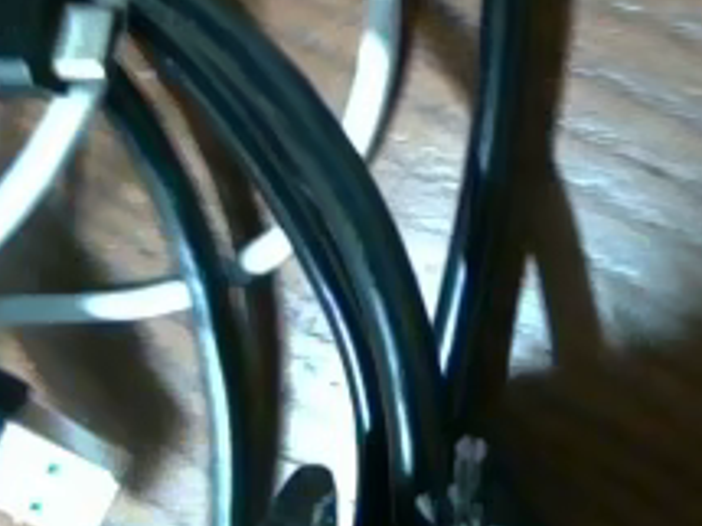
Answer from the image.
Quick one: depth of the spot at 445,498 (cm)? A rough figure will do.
Approx. 8 centimeters.
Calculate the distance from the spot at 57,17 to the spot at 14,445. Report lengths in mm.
Approx. 41 millimeters.
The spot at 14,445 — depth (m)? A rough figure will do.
Approx. 0.10 meters.
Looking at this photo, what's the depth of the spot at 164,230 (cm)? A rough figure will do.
Approx. 11 centimeters.
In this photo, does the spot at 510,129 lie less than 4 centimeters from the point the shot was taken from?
Nope.
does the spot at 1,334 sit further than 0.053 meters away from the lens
Yep.
